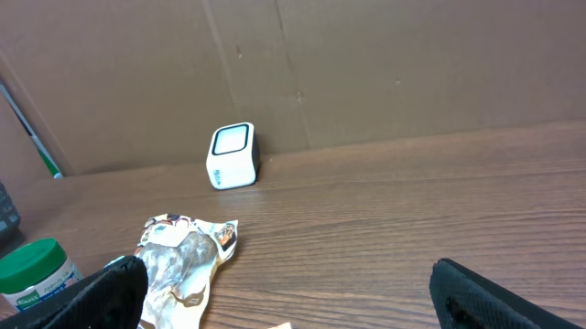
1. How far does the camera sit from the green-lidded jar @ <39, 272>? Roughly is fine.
0.33 metres
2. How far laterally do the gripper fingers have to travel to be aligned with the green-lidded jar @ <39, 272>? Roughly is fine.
left: 0.28 metres
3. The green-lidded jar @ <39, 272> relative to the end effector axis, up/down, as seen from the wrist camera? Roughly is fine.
down: 0.18 metres
